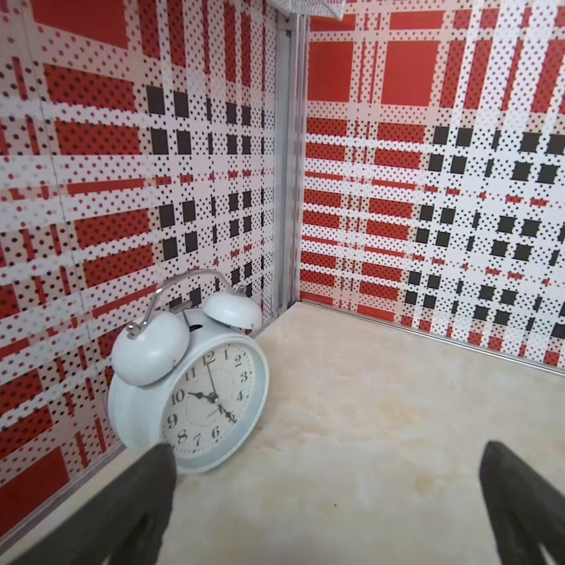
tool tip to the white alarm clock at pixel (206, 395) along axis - 12 centimeters
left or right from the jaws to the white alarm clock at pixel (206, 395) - Left
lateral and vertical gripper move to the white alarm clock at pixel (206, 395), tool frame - Left 9 centimeters, down 10 centimeters
